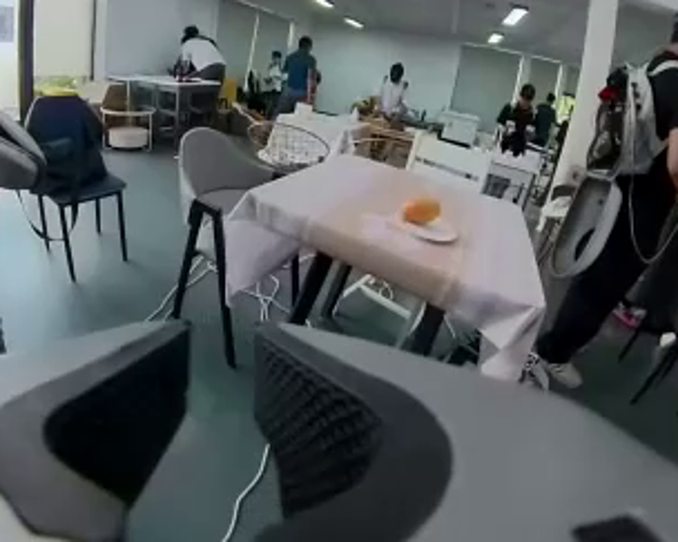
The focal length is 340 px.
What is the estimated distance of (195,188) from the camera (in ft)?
3.721

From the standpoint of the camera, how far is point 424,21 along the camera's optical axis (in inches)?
181.59

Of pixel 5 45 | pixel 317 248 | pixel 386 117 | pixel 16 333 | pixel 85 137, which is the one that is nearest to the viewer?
pixel 317 248

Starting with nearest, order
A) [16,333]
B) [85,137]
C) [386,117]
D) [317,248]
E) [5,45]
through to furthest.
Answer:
[317,248]
[16,333]
[85,137]
[5,45]
[386,117]

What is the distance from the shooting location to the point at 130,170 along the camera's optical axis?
8.057ft

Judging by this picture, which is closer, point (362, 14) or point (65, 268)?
point (65, 268)

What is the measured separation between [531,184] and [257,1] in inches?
199.66

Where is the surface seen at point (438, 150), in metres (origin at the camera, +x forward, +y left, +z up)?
(1.495, -0.464, 0.510)

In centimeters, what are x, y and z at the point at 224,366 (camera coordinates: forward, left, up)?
(131.7, 42.7, -39.3)

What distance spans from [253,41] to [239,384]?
20.381ft

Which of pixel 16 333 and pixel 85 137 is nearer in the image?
pixel 16 333

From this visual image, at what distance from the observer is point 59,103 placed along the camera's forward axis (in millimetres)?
1068

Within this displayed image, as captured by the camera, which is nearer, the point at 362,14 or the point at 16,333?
the point at 16,333

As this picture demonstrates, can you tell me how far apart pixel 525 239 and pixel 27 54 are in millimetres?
4487

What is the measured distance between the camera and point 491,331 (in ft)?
2.295

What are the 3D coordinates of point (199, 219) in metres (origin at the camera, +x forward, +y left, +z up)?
(1.073, 0.464, 0.159)

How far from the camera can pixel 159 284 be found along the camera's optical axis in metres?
1.512

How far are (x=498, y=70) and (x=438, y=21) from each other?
160.0 centimetres

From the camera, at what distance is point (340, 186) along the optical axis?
1021 millimetres

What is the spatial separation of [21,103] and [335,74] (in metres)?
4.941

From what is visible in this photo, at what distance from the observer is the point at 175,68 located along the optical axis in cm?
343.1

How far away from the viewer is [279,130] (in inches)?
94.19

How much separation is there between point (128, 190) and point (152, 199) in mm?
245
